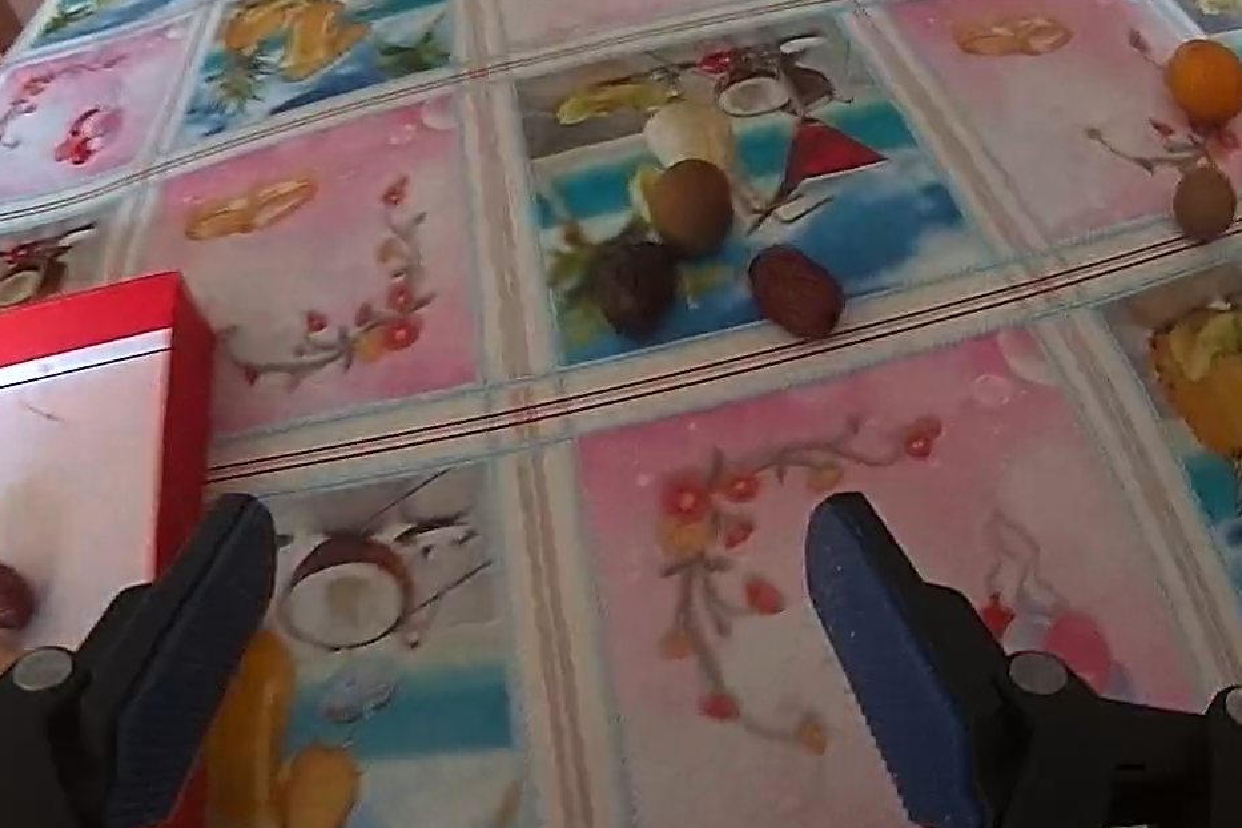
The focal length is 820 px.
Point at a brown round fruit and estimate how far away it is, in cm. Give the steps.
Pixel: (794, 289)
Endpoints: (751, 264), (838, 321)
Span in pixels = sqrt((838 - 751)^2 + (321 - 264)^2) = 104 px
True span: about 2.6 cm
Distance from the camera = focal length * true span / span in pixels = 820 * 2.6 / 104 = 20.5 cm
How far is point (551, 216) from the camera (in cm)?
24.5
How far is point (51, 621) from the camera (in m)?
0.178
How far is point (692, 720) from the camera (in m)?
0.146
